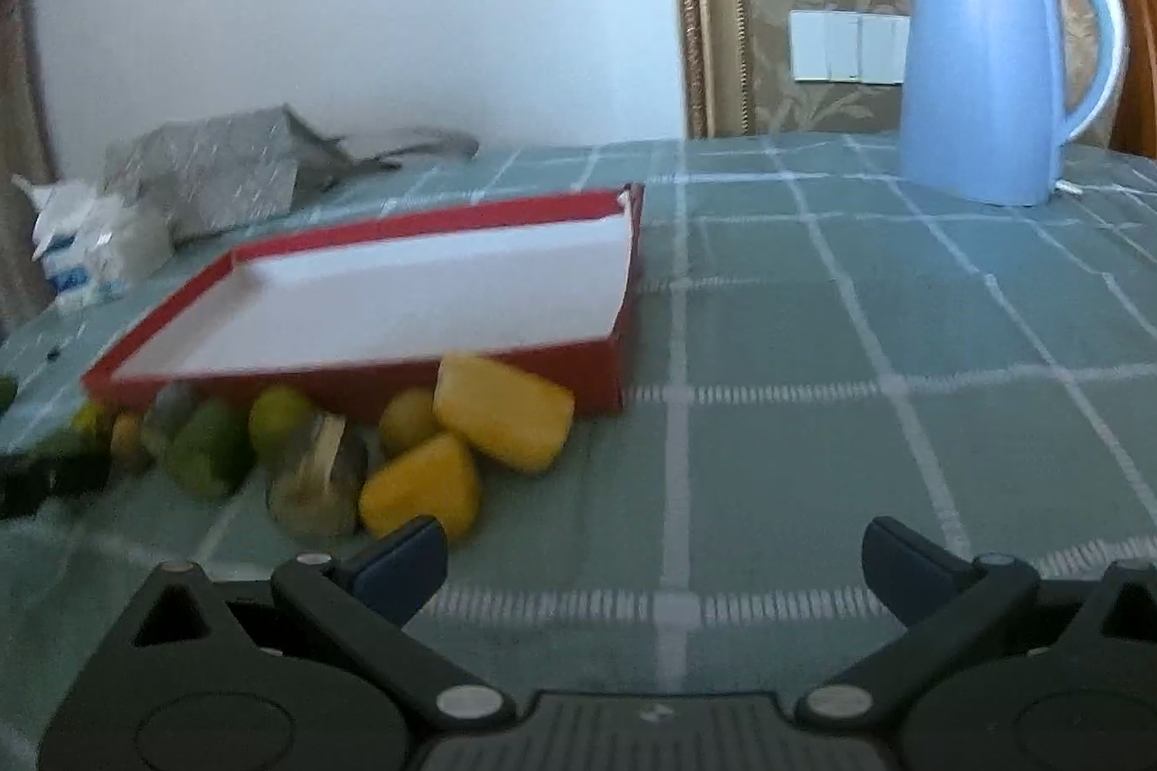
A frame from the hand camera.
If a function returns true when its first argument is nearer the camera, does `check(the blue kettle, the yellowish fruit at (408, 424))` return true?
Answer: No.
If a point cloud filter discards everything nearer than a cutoff distance, which of the yellowish fruit at (408, 424) or the blue kettle could survive while the other is cut?
Answer: The blue kettle.
If a vertical line swept across the image from right to left, which would it hit last: the yellow fruit chunk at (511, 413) or the blue kettle?
Answer: The yellow fruit chunk.
A tally swapped the sizes of the two items. Which item, the yellow fruit chunk or the blue kettle, did it record as the large one?
Answer: The yellow fruit chunk.
Would it be wrong to say the blue kettle is in the right half of the picture?
Answer: No.
To tow the red box at (346, 314) further from the centre of the photo, which side of it should the rope be tied to, right or left?
Answer: Left.
